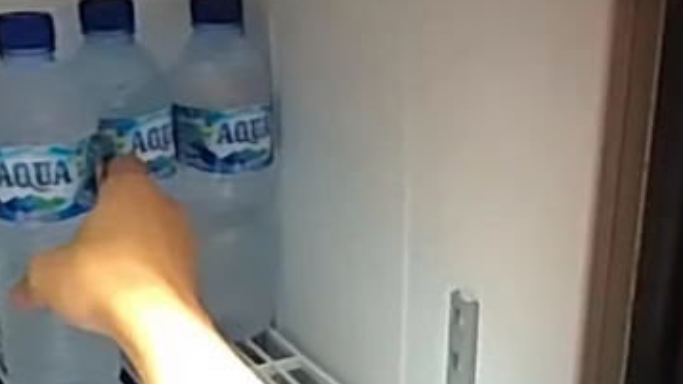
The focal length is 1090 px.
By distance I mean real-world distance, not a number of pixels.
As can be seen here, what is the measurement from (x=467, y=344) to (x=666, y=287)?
15.2 centimetres

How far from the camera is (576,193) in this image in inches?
18.50

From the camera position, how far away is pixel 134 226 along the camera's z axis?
55.1 centimetres

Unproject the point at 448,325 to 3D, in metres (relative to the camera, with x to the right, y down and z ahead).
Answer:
(0.056, 0.070, 0.565)

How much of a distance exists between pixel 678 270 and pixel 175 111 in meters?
0.350

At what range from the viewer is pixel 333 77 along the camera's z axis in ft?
2.096

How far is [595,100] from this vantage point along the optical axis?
45.3 cm

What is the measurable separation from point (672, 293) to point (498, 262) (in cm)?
11.5

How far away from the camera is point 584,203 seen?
46.7 centimetres

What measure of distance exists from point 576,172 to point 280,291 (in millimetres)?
321

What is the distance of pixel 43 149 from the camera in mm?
587

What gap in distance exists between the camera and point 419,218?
0.586 m

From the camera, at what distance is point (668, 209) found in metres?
0.421

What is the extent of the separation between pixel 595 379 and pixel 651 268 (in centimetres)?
8.2

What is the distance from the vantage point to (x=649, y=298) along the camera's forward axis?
0.431 m

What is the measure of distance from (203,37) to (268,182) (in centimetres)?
10.6

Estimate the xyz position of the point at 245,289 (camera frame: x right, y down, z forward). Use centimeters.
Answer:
(-6.6, 6.8, 75.8)

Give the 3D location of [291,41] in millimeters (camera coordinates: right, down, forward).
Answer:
(-30, -91, 677)
